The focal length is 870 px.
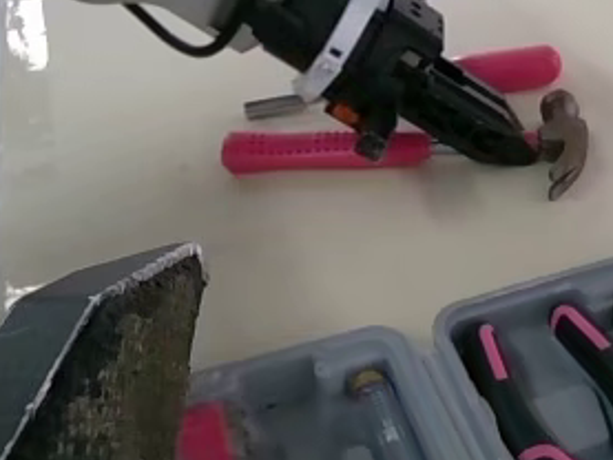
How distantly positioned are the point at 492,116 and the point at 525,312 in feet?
0.40

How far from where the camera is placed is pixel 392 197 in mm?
399

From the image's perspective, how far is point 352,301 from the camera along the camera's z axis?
34.8cm

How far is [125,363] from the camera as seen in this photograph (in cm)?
8.0

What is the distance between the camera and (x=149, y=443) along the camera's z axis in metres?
0.08

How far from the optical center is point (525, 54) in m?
0.46

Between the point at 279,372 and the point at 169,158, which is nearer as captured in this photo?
the point at 279,372

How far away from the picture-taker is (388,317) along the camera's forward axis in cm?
33.8

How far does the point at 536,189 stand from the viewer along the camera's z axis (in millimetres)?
393

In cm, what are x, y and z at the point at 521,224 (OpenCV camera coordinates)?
(9.5, -0.3, 37.3)

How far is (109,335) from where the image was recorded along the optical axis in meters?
0.08

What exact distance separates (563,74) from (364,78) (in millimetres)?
144

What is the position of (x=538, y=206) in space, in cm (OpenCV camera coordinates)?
(10.5, -1.1, 38.2)

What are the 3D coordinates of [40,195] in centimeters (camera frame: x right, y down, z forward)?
(-12.6, -1.7, 43.3)

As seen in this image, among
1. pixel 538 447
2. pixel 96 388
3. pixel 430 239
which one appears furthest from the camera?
pixel 430 239

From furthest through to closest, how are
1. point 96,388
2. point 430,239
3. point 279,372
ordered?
point 430,239 > point 279,372 > point 96,388

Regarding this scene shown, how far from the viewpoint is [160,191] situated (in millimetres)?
424

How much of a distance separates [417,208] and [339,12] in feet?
0.31

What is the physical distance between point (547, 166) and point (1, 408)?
0.37m

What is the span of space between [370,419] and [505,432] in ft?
0.15

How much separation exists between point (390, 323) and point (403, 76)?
0.12 metres

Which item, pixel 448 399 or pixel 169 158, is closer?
pixel 448 399

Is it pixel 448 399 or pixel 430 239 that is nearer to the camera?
pixel 448 399
